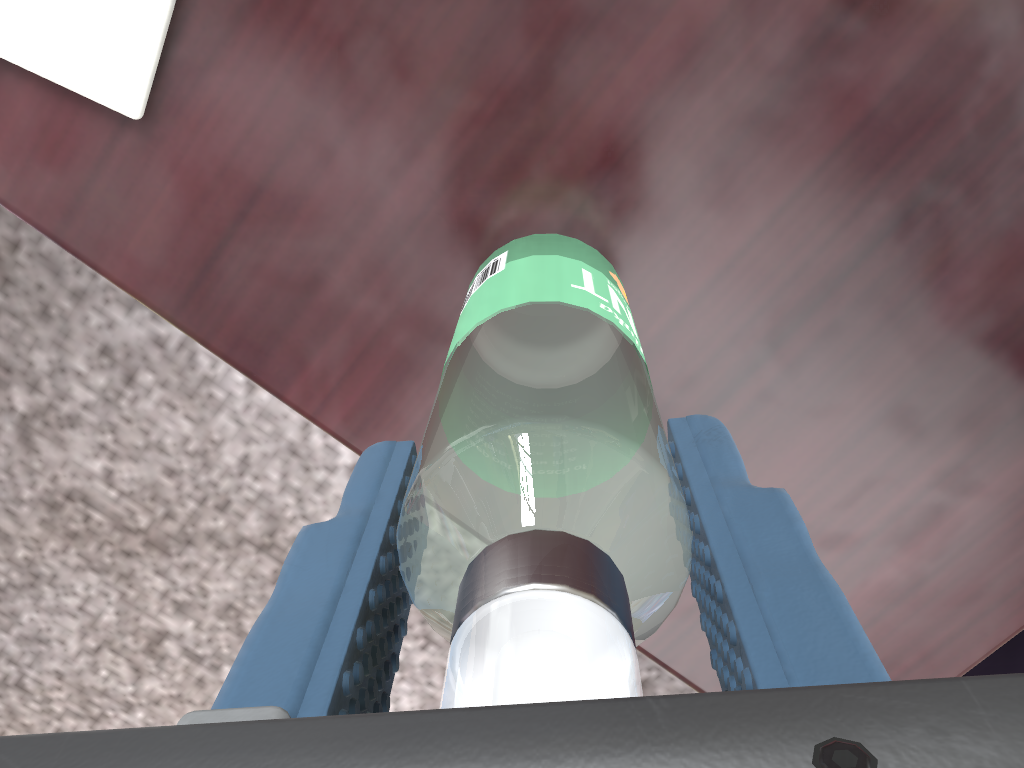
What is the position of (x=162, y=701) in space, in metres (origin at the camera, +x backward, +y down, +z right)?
(-1.094, 0.414, -0.456)

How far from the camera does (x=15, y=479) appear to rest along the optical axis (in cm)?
97.4

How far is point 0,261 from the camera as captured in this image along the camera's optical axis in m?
0.874

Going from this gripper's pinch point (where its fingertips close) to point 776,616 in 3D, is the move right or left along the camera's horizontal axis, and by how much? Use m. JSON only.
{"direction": "right", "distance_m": 0.025}

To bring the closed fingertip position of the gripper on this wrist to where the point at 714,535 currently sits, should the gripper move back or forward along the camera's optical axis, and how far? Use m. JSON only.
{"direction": "back", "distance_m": 0.044}

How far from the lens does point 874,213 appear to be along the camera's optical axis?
0.835ft

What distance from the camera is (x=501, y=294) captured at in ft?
0.632

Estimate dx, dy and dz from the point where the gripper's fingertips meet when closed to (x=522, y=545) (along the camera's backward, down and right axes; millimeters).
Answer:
(47, 5, -5)

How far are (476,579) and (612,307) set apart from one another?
0.095 m

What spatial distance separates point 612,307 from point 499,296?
2.6 centimetres

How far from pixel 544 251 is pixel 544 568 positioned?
0.416 ft

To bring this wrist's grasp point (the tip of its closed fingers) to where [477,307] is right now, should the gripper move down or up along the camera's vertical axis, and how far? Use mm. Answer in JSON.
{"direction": "up", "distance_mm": 35}

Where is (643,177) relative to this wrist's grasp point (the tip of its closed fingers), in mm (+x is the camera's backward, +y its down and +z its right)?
(-90, -80, 33)

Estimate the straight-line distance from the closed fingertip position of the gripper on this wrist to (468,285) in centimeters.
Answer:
11.7

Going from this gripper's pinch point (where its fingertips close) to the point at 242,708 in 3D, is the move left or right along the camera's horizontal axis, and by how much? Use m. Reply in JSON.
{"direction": "left", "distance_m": 0.036}

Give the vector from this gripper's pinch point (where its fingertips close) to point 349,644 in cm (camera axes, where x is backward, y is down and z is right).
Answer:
(5.7, 1.5, -2.7)

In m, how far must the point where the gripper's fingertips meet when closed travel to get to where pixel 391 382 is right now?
0.128

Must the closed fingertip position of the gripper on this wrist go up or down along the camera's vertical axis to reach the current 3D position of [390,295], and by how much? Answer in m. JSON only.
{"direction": "up", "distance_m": 0.046}

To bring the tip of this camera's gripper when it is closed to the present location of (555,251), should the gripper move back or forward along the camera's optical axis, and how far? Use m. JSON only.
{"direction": "forward", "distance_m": 0.059}

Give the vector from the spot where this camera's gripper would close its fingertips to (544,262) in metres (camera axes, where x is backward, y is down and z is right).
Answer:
(-0.048, -0.048, 0.002)
